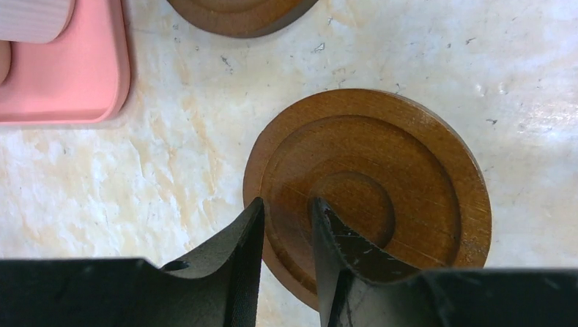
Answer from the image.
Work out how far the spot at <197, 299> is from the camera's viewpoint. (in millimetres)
47

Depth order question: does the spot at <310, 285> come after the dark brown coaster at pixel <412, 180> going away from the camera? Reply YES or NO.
YES

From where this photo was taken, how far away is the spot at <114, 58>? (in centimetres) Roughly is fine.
18

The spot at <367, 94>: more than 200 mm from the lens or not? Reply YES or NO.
NO

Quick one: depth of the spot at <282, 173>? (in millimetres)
153

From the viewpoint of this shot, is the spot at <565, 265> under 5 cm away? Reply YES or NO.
NO

